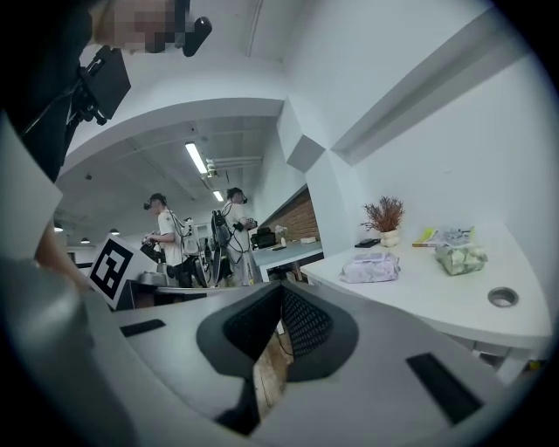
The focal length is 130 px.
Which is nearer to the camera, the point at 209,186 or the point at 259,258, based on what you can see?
the point at 259,258

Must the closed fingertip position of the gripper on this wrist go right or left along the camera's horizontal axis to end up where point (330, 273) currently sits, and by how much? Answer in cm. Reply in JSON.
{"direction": "right", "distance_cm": 19.8}

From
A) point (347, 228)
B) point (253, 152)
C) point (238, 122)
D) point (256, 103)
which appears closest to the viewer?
point (347, 228)

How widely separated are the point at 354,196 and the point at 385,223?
1.167ft

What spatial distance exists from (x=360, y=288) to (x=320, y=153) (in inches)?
37.71

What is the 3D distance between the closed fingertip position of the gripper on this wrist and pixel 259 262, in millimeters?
1134

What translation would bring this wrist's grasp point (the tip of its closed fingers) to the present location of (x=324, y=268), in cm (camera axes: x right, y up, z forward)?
(19.8, -16.6, 45.3)

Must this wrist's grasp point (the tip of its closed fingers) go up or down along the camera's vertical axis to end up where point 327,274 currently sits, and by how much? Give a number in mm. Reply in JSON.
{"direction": "down", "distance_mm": 162}

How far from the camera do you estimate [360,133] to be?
70.3 centimetres

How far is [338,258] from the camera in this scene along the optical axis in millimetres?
642

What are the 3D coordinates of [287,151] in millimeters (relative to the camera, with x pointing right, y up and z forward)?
(54, 642, 1153)

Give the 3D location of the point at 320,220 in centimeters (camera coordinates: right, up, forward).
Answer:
(34.7, -0.4, 114.5)

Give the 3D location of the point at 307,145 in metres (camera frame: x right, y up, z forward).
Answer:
(0.194, 0.579, 0.934)

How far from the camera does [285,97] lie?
995mm

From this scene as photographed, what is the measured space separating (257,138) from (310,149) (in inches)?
90.51

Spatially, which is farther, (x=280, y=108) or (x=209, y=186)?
(x=209, y=186)

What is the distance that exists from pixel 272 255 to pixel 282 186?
1168mm

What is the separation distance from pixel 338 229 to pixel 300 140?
29.01 inches

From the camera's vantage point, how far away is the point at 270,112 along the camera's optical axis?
3.656 feet

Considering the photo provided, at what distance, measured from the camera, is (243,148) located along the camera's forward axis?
9.597 feet

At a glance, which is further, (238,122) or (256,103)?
(238,122)

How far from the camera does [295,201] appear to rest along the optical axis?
2.085 meters

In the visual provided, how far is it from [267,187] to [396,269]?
2.964 m

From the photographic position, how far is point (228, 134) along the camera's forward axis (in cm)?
239.1

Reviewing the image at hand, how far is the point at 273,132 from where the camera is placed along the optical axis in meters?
2.082

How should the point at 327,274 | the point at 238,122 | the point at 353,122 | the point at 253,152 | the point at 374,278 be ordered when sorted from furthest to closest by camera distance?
the point at 253,152 > the point at 238,122 > the point at 353,122 > the point at 327,274 > the point at 374,278

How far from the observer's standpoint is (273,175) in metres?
2.449
